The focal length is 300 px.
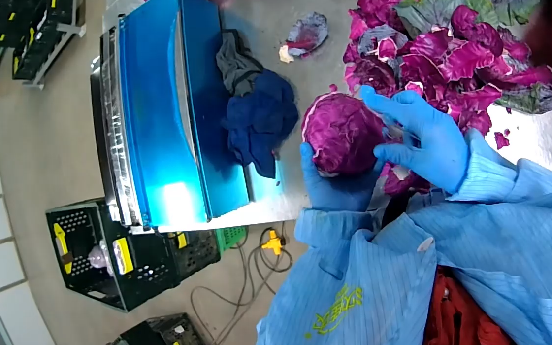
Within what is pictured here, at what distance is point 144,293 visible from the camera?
3.005 ft

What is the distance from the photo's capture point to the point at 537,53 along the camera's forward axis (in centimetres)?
36.8

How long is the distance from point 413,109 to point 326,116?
115 mm

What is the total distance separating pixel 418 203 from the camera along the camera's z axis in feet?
1.278

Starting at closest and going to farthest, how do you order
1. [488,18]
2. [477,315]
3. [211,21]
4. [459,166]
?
[477,315] → [459,166] → [488,18] → [211,21]

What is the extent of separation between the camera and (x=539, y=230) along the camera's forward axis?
0.183 meters

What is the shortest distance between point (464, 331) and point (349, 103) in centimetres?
29.0

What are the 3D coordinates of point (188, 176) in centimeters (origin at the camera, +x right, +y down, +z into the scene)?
(-15.9, 0.7, 53.4)

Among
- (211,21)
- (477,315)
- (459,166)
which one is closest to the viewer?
(477,315)

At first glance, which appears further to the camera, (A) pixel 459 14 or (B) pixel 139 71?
(B) pixel 139 71

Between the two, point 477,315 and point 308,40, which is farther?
point 308,40

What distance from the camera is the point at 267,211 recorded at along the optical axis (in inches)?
25.78

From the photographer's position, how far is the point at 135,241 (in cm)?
93.8

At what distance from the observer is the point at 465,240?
0.216m

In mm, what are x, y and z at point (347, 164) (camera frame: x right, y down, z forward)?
(91, -10, 381)

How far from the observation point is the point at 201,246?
48.00 inches

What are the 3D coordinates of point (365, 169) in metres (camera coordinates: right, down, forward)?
(0.126, -0.004, 0.411)

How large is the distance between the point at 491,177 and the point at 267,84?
42.8cm

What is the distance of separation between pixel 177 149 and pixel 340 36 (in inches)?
15.11

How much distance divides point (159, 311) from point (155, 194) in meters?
1.783

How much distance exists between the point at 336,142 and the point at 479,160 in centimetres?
17.1

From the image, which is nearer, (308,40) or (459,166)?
(459,166)

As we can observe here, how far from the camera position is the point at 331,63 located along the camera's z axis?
1.874 ft
